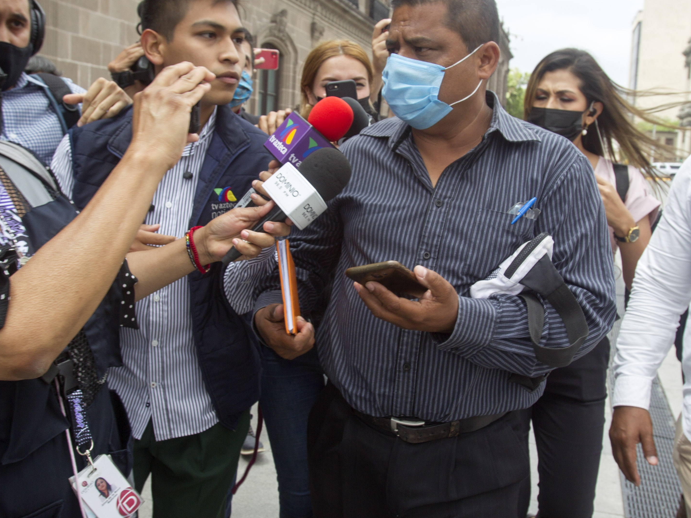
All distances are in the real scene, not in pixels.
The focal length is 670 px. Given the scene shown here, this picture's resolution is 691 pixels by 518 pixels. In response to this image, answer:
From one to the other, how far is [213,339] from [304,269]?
0.38 metres

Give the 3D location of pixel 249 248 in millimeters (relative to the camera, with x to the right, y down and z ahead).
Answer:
(-244, -28, 1724)

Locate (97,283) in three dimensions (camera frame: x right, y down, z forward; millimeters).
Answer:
(-485, 47, 1326)

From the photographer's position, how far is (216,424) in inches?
91.7

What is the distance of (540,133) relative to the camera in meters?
1.99

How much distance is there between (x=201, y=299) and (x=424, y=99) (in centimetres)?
97

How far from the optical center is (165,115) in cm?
153

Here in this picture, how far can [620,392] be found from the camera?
7.42 ft

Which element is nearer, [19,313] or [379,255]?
[19,313]

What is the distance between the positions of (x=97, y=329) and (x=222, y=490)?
0.86 m

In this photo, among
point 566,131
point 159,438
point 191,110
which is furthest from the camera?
point 566,131

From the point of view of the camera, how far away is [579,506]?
8.57 ft

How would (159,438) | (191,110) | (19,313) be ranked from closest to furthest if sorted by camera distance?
(19,313), (191,110), (159,438)

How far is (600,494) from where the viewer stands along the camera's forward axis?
395 centimetres

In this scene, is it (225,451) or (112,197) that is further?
(225,451)

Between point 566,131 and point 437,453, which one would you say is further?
point 566,131

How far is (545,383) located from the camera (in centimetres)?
220

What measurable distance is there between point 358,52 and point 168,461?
2.23 meters

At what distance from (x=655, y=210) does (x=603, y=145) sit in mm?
430

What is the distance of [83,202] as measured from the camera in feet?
7.58

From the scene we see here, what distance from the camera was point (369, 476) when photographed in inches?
78.8

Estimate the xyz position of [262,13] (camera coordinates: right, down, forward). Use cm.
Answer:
(-156, -464, 1254)

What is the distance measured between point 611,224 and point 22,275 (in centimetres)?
260
